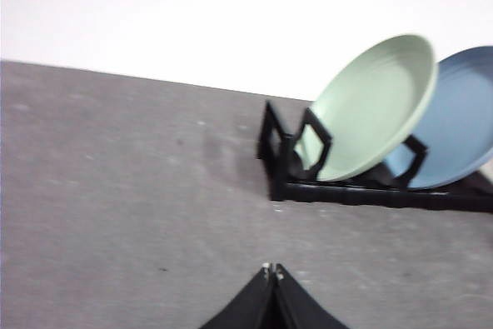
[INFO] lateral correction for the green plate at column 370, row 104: right by 12.4cm
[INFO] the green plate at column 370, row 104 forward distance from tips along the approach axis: 37.5cm
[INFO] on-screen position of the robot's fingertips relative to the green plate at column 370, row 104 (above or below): below
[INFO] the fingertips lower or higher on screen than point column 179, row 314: higher
